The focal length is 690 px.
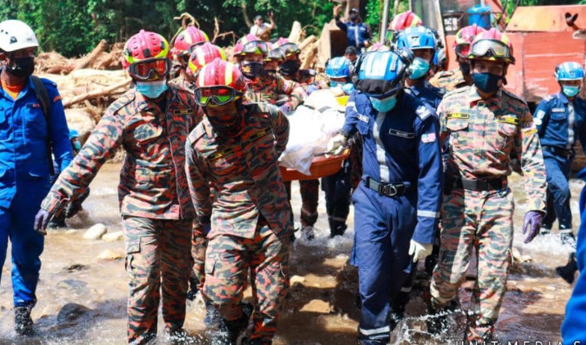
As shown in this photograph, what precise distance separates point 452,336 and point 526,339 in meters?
0.59

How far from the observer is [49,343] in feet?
16.1

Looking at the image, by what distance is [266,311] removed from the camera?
4265 millimetres

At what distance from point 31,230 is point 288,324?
6.57 feet

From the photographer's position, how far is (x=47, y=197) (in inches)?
161

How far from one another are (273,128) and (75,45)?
21.4m

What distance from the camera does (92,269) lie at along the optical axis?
662cm

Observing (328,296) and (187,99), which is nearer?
(187,99)

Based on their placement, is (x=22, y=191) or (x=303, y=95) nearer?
(x=22, y=191)

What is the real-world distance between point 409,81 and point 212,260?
7.30 feet

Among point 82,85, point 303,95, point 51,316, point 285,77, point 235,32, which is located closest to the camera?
point 51,316

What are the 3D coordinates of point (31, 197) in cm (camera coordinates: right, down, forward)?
(-177, 17, 471)

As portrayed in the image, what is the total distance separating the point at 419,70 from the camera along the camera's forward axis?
527 centimetres

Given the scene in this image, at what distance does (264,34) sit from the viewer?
42.9 feet

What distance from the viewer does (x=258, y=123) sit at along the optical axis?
4.26 metres

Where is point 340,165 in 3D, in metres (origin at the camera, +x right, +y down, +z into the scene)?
(0.38, -0.06, 5.46)

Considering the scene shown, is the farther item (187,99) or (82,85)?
(82,85)

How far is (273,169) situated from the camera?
14.3 feet

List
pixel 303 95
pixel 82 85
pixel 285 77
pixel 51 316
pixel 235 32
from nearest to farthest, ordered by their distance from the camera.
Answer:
pixel 51 316
pixel 303 95
pixel 285 77
pixel 82 85
pixel 235 32

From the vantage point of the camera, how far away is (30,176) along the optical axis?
4702 mm

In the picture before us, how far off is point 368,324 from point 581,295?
3.01 m

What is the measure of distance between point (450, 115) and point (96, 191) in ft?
22.9

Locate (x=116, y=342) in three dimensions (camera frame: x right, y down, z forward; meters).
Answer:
(-1.25, 1.20, 4.92)
